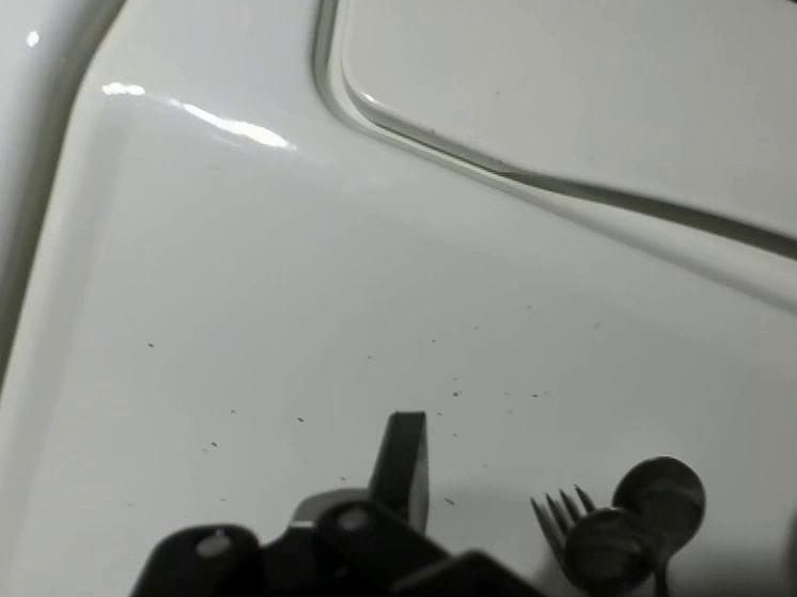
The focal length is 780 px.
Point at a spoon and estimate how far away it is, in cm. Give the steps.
Location: (608, 544)
Edge pixels: (578, 520), (635, 587)
Apparent size = sqrt((635 - 578)^2 + (587 - 520)^2) = 88 px
Real size ≈ 3.9 cm
Depth = focal length * real size / apparent size = 780 * 3.9 / 88 = 34.6 cm
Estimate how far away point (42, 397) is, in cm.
34.8
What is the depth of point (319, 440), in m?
0.343
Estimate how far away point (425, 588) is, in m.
0.092
